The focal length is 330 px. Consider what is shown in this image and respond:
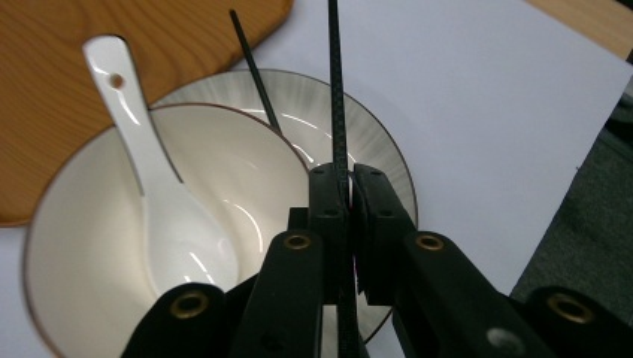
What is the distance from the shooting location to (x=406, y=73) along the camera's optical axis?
0.816 feet

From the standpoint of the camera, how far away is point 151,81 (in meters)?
0.23

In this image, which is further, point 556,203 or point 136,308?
point 556,203

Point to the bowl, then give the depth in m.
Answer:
(91,246), 0.145 m

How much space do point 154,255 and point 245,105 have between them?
108 mm

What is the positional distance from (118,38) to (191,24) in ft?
0.42

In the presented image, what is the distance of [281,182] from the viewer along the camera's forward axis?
161 millimetres

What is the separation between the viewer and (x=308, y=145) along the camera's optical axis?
0.693 ft

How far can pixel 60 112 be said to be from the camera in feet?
0.72

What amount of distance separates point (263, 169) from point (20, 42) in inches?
8.75

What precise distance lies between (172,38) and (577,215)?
40.17 inches

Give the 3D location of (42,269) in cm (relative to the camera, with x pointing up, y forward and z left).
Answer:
(-3.5, 12.5, 10.6)

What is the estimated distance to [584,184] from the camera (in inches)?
34.69

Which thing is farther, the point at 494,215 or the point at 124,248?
the point at 494,215

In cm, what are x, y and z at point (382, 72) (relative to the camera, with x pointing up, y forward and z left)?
(8.1, 24.8, -5.1)

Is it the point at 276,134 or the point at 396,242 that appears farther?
the point at 276,134

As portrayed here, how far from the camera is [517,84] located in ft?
0.82

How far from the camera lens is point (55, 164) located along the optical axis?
0.21 metres
